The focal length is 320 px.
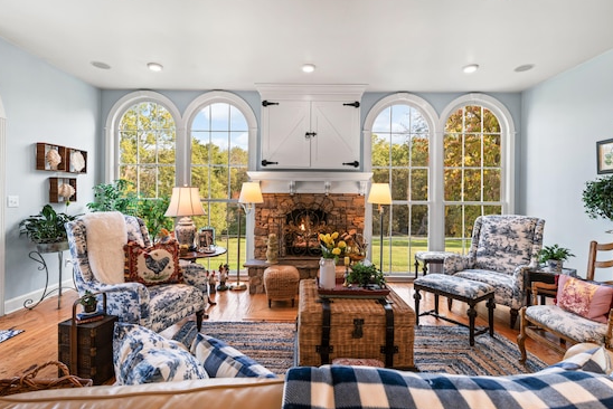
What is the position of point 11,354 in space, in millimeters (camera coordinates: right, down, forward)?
(-2275, 1162, 2447)

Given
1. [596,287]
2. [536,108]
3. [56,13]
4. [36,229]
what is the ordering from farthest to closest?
1. [536,108]
2. [36,229]
3. [56,13]
4. [596,287]

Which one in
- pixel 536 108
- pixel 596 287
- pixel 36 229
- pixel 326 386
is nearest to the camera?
pixel 326 386

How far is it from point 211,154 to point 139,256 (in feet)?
8.00

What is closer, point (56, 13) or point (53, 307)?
point (56, 13)

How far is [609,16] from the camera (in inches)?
108

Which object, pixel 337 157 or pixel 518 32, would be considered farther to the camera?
pixel 337 157

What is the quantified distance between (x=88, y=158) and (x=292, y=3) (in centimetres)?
364

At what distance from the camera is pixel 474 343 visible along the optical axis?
268cm

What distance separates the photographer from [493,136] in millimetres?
4819

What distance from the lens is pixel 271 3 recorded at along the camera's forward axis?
2.57m

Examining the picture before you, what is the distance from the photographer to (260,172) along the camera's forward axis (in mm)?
4441

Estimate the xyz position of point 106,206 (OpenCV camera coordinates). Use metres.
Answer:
(-2.70, 0.02, 4.28)

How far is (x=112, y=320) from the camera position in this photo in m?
2.12

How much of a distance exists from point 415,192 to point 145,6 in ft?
13.1

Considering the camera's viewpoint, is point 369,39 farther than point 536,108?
No

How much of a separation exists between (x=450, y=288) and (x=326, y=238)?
1255 millimetres

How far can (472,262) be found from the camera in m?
3.47

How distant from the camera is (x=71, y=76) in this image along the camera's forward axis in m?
4.11

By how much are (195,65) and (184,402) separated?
3966 millimetres

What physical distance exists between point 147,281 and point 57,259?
2.06 meters

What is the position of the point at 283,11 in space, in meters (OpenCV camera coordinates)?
(-0.19, -1.63, 2.67)

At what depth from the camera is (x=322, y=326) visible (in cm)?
209
